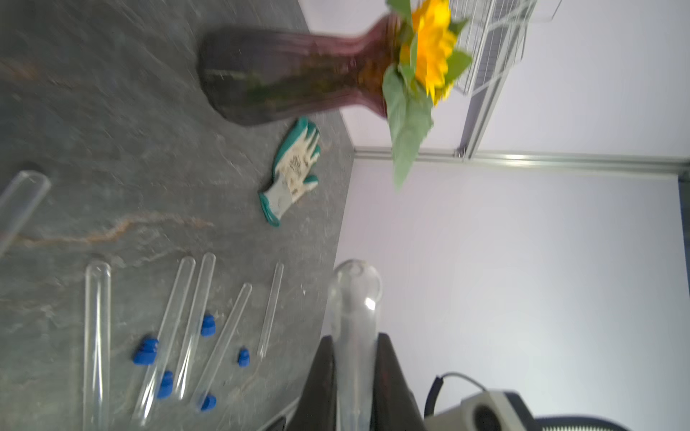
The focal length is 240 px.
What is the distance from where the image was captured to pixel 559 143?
68.8 cm

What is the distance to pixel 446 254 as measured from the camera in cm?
74.6

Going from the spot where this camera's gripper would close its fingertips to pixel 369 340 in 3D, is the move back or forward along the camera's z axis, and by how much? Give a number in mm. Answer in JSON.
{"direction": "back", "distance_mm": 25}

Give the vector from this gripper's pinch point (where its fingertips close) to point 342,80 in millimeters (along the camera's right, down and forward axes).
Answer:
(-5, -171, 141)

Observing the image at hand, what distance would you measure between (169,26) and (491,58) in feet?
1.739

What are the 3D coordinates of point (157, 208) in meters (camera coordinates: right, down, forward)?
(-0.186, -0.003, 0.236)

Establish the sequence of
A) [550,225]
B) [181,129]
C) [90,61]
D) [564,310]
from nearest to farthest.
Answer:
[90,61] → [181,129] → [564,310] → [550,225]

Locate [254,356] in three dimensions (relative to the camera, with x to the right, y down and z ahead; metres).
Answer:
(-0.158, 0.228, 0.409)

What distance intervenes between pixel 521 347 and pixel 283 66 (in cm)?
81.6

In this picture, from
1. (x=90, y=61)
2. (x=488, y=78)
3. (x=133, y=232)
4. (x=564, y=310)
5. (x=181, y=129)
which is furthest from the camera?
(x=564, y=310)

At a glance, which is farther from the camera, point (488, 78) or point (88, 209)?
point (488, 78)

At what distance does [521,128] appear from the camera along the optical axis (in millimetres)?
659

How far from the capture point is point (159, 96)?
0.227 metres

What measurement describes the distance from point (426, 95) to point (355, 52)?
7.7 cm

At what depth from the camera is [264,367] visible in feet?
1.442

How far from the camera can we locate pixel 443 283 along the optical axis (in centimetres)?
72.5

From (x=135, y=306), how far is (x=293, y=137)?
1.032ft

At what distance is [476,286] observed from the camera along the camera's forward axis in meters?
0.706

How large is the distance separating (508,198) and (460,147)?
8.22 inches

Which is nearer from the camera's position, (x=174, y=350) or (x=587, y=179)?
(x=174, y=350)

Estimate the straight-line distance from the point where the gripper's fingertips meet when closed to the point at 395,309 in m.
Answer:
0.691

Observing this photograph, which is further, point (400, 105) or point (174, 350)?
point (174, 350)

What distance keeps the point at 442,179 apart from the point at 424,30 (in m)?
0.690

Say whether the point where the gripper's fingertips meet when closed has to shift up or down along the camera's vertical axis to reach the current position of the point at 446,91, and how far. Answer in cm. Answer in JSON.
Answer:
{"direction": "up", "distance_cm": 15.2}

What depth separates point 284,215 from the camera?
45.9 cm

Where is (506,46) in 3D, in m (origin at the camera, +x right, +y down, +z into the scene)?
(0.295, -0.288, 0.448)

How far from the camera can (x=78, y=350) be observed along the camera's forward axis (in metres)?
0.189
